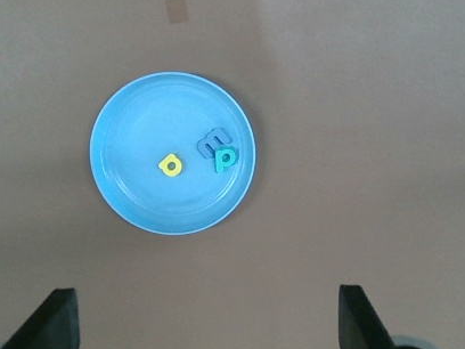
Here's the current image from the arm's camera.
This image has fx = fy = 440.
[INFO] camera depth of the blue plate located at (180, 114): 54.2 centimeters
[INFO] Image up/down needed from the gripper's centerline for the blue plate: up
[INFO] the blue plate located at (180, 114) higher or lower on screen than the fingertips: higher
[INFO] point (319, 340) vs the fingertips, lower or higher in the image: lower
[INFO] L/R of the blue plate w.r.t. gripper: left
